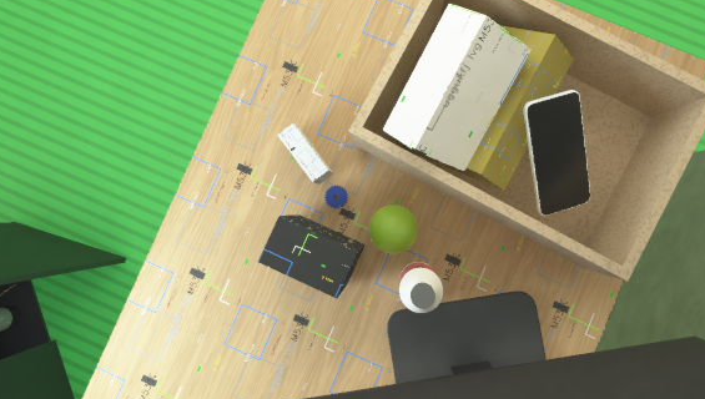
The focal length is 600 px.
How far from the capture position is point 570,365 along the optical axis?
0.742 meters

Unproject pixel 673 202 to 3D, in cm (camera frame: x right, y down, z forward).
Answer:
(74.6, 0.7, 136.0)

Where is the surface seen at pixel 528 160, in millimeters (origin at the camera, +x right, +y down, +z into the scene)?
(263, -59, 879)

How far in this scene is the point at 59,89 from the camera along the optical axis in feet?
5.665

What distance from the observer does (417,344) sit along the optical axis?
87.8cm

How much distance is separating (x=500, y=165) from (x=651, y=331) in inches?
28.36

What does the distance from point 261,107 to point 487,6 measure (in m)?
0.365

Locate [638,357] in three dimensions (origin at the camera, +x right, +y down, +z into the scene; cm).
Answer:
(35.0, 19.3, 72.8)

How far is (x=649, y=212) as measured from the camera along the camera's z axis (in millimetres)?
704

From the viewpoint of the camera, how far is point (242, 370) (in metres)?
0.907

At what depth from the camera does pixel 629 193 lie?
80.0 cm

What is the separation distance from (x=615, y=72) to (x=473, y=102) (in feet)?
0.768

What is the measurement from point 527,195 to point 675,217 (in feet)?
2.114

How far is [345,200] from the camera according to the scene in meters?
0.891

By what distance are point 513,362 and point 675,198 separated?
0.748 metres

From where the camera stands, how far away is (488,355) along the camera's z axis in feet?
2.856

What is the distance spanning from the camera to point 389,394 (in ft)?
2.491
